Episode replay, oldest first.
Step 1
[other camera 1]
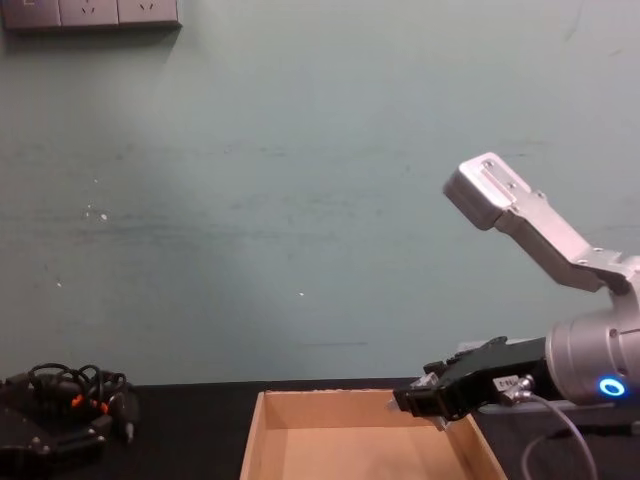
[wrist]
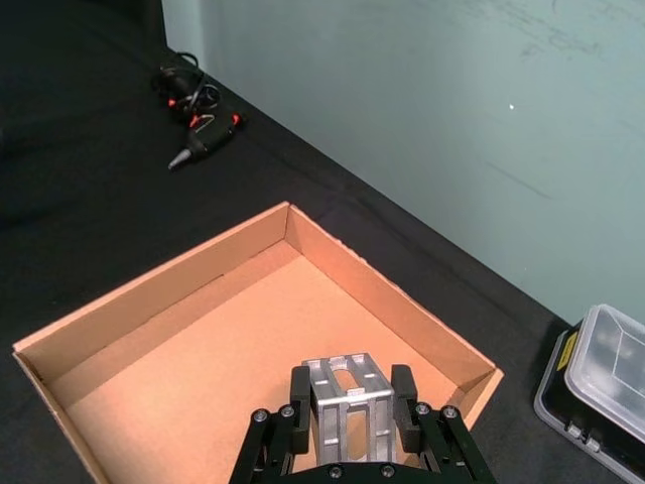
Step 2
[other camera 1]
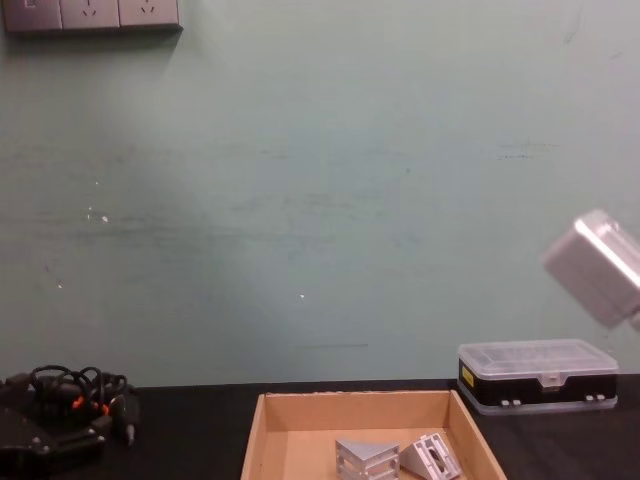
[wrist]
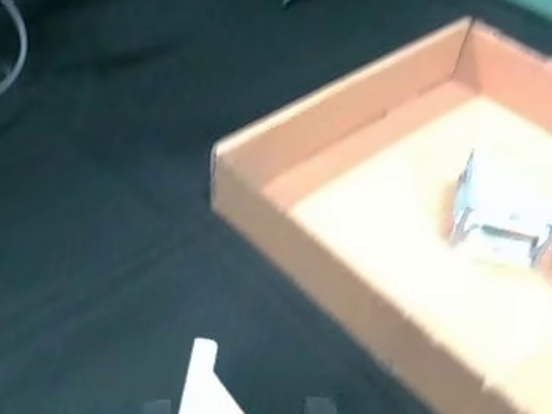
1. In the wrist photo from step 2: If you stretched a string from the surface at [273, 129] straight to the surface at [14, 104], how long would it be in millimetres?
167 mm
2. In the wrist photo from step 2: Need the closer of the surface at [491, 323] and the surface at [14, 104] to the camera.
the surface at [491, 323]
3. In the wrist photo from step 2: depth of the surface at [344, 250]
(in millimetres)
307 mm
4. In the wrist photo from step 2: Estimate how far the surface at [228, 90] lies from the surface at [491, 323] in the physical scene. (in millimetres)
206 mm
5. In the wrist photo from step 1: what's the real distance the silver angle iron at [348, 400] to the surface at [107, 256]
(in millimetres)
240 mm
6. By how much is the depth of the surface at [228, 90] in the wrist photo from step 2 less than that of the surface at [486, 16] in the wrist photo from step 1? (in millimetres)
123 mm
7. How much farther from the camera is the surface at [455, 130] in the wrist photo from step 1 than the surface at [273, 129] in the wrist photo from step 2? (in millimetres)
304 mm
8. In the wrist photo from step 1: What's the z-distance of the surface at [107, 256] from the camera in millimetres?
302 mm
